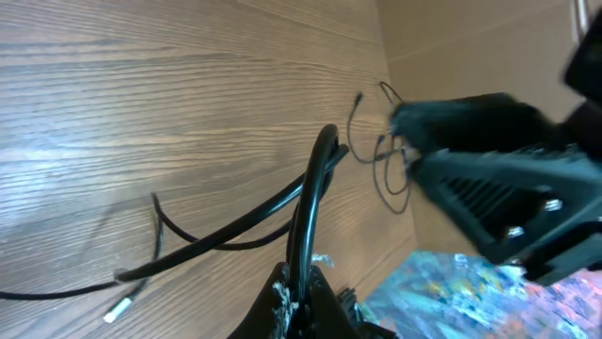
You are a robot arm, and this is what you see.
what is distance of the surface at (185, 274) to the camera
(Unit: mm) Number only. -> 404
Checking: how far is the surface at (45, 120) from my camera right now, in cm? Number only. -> 31.1
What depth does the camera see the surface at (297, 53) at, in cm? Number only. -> 62.2
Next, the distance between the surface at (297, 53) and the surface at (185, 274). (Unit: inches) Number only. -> 18.0
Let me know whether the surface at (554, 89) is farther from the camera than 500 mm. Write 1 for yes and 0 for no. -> 1
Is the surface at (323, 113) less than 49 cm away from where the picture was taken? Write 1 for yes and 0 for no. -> 0
